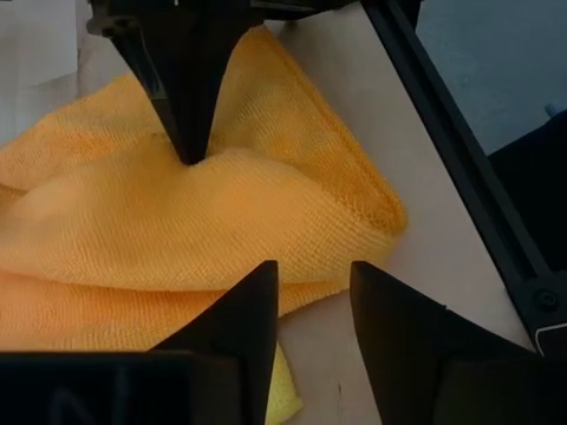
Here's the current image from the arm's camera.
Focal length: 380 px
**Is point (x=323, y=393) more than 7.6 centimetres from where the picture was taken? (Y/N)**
Y

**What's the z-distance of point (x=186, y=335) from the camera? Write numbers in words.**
six centimetres

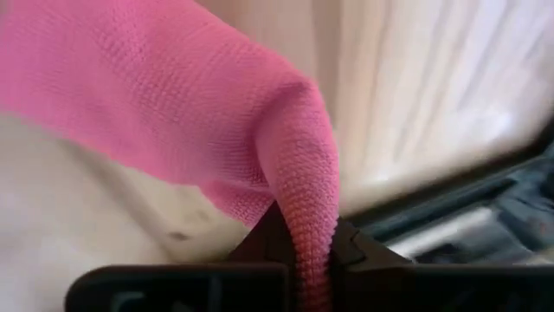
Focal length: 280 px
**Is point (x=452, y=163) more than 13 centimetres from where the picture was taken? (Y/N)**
Y

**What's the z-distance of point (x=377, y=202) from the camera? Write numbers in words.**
twenty-eight centimetres

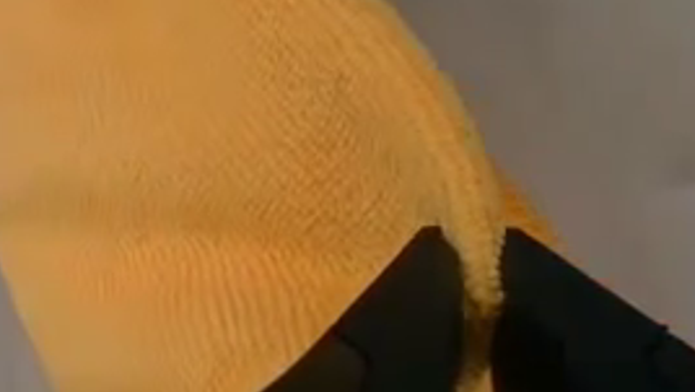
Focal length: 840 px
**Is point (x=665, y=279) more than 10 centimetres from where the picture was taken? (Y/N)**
Y

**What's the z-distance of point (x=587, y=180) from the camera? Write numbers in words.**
nineteen centimetres

